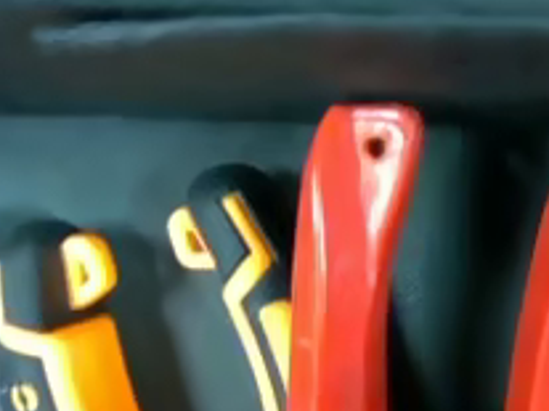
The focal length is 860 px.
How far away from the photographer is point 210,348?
15.9cm

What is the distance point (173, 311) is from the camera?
16.1 centimetres

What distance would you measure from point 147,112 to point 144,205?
18 millimetres

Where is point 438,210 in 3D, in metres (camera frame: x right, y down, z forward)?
(0.025, 0.001, 0.129)

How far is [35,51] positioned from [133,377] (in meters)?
0.073

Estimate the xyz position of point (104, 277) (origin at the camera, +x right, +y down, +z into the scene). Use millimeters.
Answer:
(-28, 13, 157)

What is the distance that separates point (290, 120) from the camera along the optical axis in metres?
0.148

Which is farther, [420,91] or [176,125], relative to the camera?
[176,125]

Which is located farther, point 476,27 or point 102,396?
point 102,396

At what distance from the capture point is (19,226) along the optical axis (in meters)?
0.162

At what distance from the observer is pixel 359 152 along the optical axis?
0.112 metres

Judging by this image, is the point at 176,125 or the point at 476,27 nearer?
the point at 476,27

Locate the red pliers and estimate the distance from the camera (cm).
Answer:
[343,388], 11.1 cm

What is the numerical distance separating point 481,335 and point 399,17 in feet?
0.216

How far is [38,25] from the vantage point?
96 millimetres

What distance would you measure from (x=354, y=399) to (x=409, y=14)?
0.173 ft

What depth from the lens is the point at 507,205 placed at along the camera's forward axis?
135 millimetres

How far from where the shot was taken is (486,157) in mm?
134
